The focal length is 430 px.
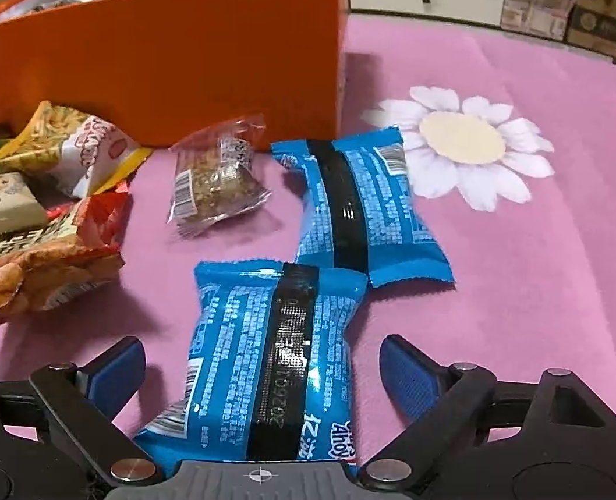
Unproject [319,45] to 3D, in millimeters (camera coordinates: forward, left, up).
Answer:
(203, -7, 103)

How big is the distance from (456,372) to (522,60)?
41.0 centimetres

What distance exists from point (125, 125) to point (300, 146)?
0.117m

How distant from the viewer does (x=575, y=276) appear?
0.635ft

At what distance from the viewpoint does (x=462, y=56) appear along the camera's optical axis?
37.4 centimetres

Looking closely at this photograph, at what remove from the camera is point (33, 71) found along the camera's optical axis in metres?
0.222

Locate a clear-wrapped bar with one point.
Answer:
[219,180]

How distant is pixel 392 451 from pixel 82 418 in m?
0.055

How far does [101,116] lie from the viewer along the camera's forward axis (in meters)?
0.246

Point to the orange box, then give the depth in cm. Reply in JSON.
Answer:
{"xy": [152, 52], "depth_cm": 21.2}

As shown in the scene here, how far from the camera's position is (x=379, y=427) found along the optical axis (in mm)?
148

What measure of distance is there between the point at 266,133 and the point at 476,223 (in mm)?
128

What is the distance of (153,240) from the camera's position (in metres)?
0.210

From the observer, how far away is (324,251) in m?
0.184

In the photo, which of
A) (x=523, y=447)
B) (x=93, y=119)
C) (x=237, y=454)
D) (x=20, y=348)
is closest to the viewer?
(x=523, y=447)

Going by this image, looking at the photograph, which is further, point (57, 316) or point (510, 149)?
point (510, 149)

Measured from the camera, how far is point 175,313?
181mm

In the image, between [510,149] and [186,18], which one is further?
[510,149]

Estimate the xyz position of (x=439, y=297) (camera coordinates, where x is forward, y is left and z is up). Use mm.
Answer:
(187, -59, -21)
